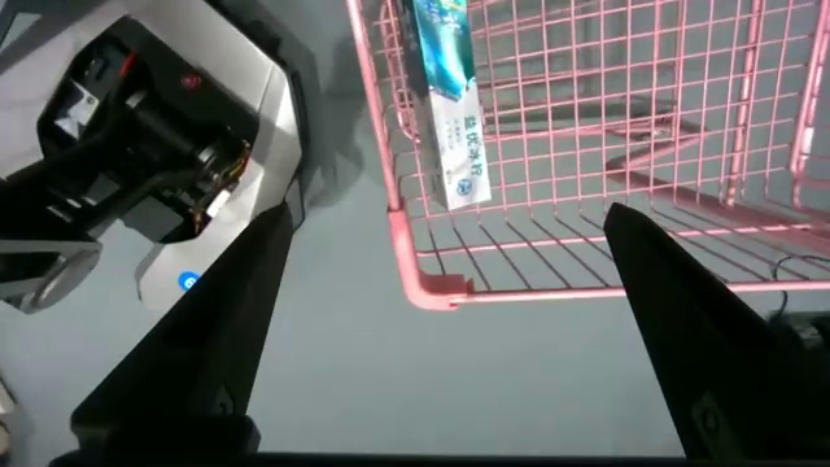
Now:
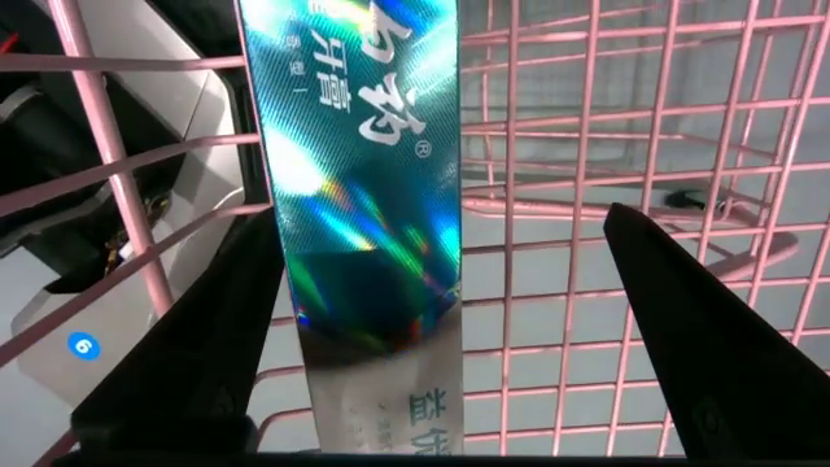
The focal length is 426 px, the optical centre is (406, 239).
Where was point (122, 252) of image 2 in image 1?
[209, 210]
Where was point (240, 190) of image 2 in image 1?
[299, 147]
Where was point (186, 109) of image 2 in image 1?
[258, 91]
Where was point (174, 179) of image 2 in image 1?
[251, 147]
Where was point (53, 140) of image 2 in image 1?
[161, 127]
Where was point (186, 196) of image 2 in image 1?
[258, 159]
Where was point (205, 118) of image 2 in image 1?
[272, 96]
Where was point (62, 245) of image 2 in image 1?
[154, 216]
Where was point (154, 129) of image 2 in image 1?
[235, 109]
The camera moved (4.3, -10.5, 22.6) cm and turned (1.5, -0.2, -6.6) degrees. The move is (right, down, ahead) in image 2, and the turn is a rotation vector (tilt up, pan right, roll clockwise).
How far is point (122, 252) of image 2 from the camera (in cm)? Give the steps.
Same point in image 1: (209, 210)
Lens distortion: small
Corrected for the turn = (209, 210) rotated by (-1.5, 0.2, 6.6) degrees = (215, 199)
Disparity in x = 215 - 122 = 93 px
Pixels from centre = 215 - 406 = -191 px
Depth = (focal length · move right - pixels from centre · move ahead) / disparity = (426 · 4.3 - (-191) · 22.6) / 93 = (1831.8 - (-4316.6)) / 93 = 6148.4 / 93 = 66.1 cm
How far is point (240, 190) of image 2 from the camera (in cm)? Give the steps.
Same point in image 1: (299, 147)
Lens distortion: small
Corrected for the turn = (299, 147) rotated by (-1.5, 0.2, 6.6) degrees = (312, 147)
Disparity in x = 312 - 240 = 72 px
Pixels from centre = 312 - 406 = -94 px
Depth = (focal length · move right - pixels from centre · move ahead) / disparity = (426 · 4.3 - (-94) · 22.6) / 72 = (1831.8 - (-2124.4)) / 72 = 3956.2 / 72 = 54.9 cm
